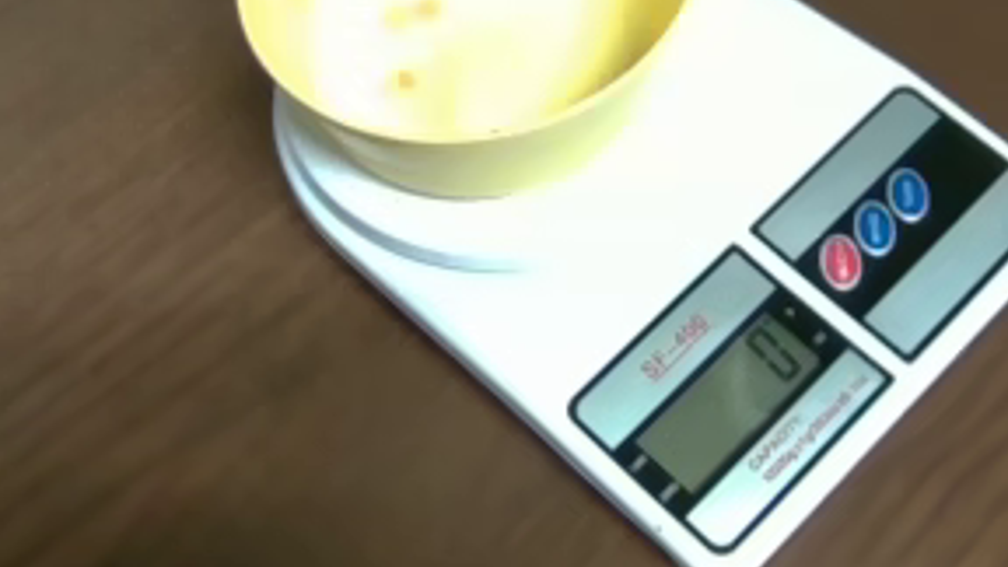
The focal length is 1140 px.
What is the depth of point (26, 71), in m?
0.396
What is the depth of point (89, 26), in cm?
40.3
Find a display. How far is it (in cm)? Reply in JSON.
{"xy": [761, 369], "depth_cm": 29.6}
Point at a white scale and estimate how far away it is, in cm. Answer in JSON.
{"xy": [715, 299], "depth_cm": 30.4}
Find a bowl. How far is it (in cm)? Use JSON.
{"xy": [460, 12], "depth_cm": 32.1}
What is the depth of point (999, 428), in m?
0.300
